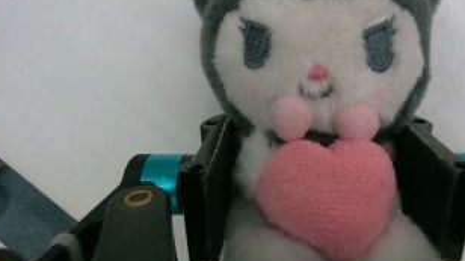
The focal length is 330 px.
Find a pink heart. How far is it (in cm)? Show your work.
Pixel: (325, 195)
Edges: (275, 154), (385, 221)
Apparent size = sqrt((385 - 275)^2 + (221 - 154)^2) = 129 px
True size ≈ 2.8 cm
Distance = focal length * true size / apparent size = 330 * 2.8 / 129 = 7.2 cm
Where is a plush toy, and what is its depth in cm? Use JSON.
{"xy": [316, 11], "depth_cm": 7.2}
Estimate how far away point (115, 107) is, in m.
0.162
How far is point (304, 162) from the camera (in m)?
0.071
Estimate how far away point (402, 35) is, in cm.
7.3
